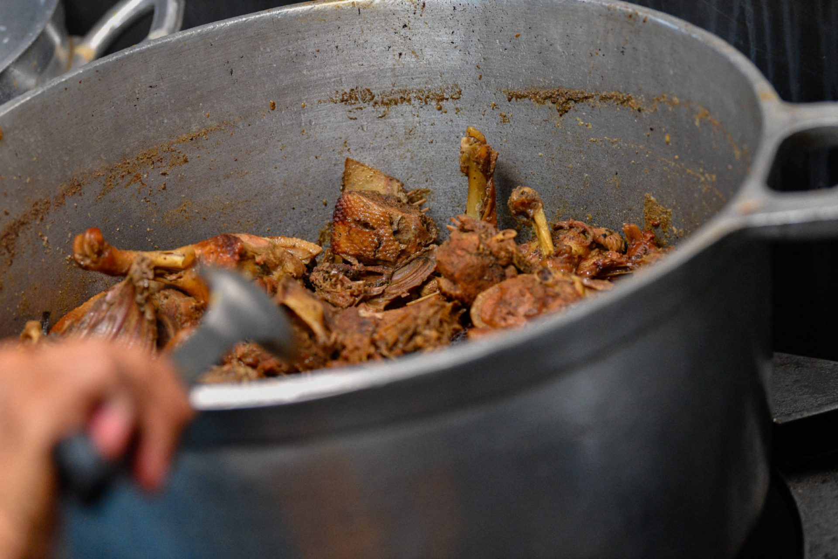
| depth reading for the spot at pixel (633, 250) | 662 mm |
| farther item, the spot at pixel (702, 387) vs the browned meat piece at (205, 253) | The browned meat piece at (205, 253) |
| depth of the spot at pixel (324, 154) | 735 mm |
